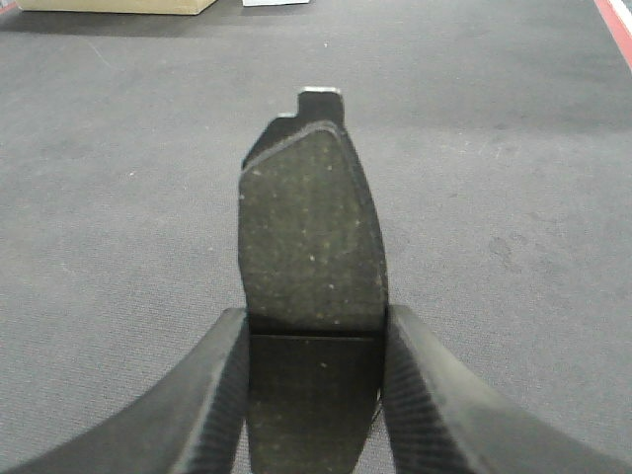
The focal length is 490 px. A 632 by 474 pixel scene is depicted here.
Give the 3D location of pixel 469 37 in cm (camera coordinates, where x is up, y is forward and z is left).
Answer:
(30.8, 81.9, -25.5)

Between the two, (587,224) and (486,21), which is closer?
(587,224)

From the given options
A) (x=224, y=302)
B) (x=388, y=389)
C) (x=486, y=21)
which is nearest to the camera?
(x=388, y=389)

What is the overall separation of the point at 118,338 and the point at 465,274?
0.30 m

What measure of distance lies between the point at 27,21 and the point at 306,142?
1242 mm

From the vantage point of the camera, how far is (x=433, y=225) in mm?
477

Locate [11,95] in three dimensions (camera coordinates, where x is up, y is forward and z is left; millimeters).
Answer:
(203, 790, 492)

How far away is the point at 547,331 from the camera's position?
377 millimetres

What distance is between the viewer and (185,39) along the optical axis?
35.83 inches

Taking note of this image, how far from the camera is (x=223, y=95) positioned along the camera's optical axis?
28.62 inches

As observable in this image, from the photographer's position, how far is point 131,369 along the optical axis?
384 millimetres

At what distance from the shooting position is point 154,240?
19.46 inches

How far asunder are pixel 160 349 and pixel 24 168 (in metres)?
0.37

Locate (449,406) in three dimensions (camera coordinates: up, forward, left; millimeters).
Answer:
(-28, 75, -20)

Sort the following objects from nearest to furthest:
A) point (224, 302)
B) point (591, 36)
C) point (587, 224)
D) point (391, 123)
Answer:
point (224, 302) → point (587, 224) → point (391, 123) → point (591, 36)

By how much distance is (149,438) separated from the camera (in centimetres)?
6.8

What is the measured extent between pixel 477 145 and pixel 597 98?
195 mm

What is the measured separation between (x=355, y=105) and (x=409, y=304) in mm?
355

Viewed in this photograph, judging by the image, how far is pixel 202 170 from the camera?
582 mm

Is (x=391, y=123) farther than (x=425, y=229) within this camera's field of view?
Yes

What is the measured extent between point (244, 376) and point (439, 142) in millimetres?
520

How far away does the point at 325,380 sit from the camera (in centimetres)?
11.9
